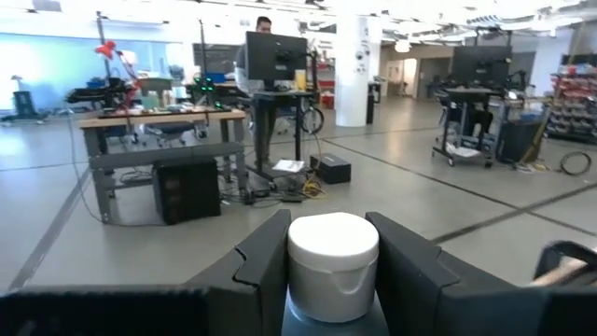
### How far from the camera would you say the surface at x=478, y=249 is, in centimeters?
204.5 cm

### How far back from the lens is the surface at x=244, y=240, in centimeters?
8.0 cm

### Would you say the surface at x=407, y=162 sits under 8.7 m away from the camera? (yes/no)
yes

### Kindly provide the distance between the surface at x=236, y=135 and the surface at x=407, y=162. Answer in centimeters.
228.4 cm

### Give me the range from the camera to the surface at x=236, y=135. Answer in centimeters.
273.9 cm

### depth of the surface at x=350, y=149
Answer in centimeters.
448.2 cm

